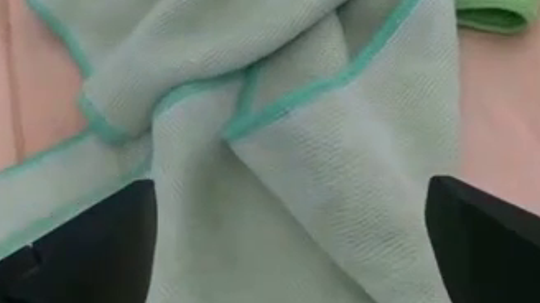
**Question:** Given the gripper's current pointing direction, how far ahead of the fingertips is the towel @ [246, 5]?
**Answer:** Around 6.7 in to go.

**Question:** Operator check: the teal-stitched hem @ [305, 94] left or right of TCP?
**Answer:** Right, that's it.

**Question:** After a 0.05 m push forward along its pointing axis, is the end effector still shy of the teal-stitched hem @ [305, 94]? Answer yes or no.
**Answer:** yes

